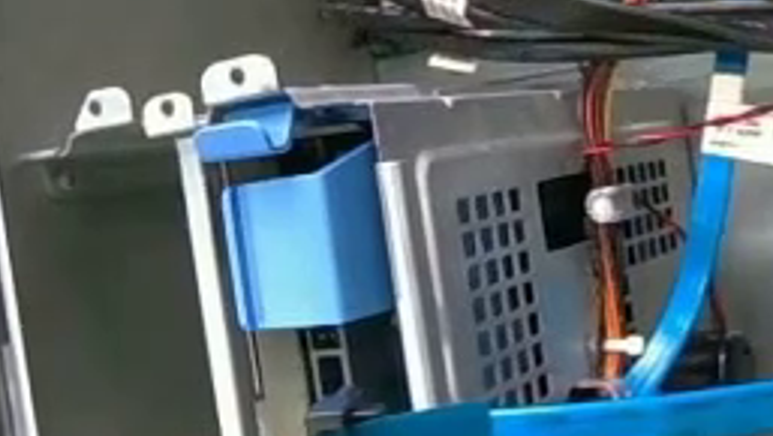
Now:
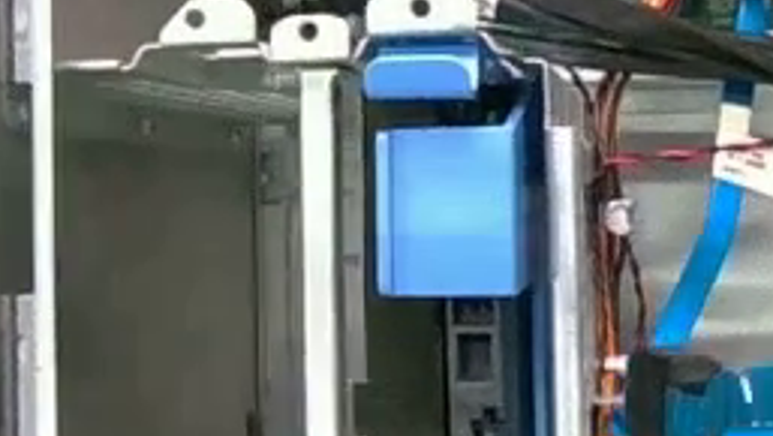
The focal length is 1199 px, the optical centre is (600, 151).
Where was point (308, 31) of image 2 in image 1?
[167, 108]
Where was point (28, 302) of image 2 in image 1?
[9, 350]
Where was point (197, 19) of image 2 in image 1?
[96, 108]
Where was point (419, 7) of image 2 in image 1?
[236, 76]
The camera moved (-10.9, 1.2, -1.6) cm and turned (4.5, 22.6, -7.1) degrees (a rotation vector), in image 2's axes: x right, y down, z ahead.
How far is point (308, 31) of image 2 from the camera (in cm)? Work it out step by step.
In image 1: (167, 108)
Lens distortion: small
With the camera's turn undone = (167, 108) rotated by (-4.5, -22.6, 7.1) degrees = (-488, 102)
Parallax in x = -488 − 308 = -796 px
Pixels from centre = -488 − 600 = -1088 px
Depth = (focal length × move right − pixels from centre × move ahead) ÷ parallax = (1199 × (-10.9) − (-1088) × (-1.6)) ÷ (-796) = (-13069.1 − 1740.8) ÷ (-796) = -14809.9 ÷ (-796) = 18.6 cm
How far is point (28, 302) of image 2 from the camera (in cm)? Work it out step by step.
In image 1: (9, 350)
Lens distortion: small
With the camera's turn undone = (9, 350) rotated by (-4.5, -22.6, 7.1) degrees = (-832, 401)
Parallax in x = -832 − 28 = -860 px
Pixels from centre = -832 − 600 = -1432 px
Depth = (focal length × move right − pixels from centre × move ahead) ÷ parallax = (1199 × (-10.9) − (-1432) × (-1.6)) ÷ (-860) = (-13069.1 − 2291.2) ÷ (-860) = -15360.3 ÷ (-860) = 17.9 cm
